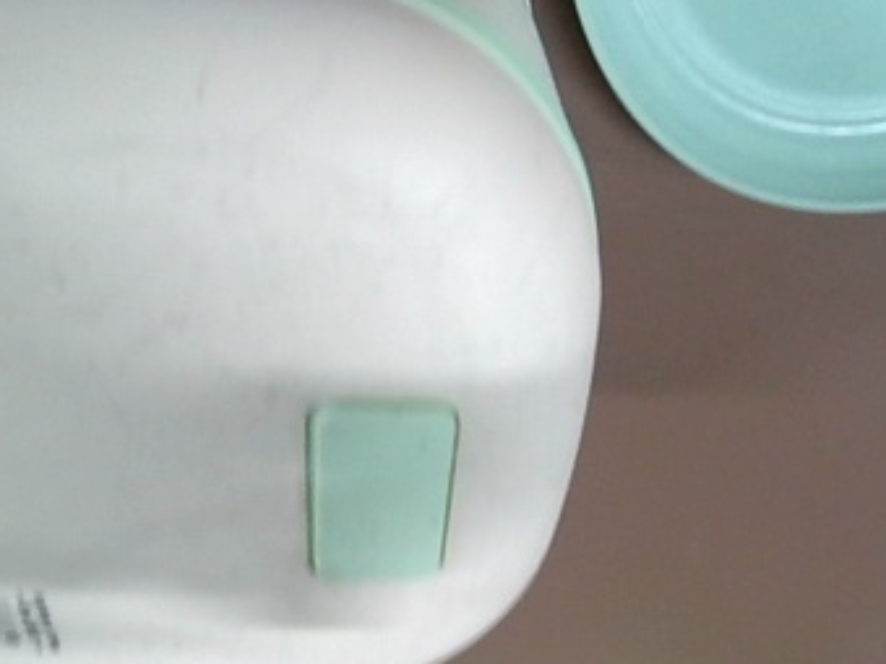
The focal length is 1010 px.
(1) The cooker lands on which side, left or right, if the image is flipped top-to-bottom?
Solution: left
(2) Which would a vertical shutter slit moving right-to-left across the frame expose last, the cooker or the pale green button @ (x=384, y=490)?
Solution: the cooker
